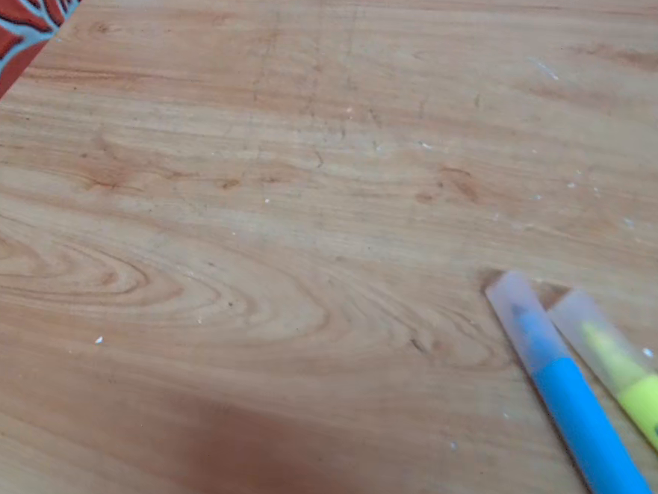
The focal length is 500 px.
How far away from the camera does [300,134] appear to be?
0.28 meters

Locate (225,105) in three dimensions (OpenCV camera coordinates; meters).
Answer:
(-0.063, -0.079, 0.299)

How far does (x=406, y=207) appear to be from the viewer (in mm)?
256

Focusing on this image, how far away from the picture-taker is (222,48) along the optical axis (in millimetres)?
333

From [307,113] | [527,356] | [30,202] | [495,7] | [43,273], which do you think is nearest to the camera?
[527,356]

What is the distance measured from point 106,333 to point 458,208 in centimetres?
17.2

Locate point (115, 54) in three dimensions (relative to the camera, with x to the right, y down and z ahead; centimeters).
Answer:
(-14.7, -12.4, 32.9)

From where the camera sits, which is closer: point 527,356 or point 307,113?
point 527,356

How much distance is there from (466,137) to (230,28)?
173 millimetres

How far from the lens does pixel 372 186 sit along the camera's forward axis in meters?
0.26

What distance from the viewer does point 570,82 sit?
1.016 feet

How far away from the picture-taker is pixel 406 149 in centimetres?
27.9

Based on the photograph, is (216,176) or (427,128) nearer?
(216,176)

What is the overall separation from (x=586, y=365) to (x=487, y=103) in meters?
0.15

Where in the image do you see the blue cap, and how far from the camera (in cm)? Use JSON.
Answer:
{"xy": [517, 315], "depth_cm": 21.2}

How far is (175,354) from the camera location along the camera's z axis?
0.20 metres

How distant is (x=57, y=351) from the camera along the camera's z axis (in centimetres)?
20.2

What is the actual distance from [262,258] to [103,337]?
0.08 meters
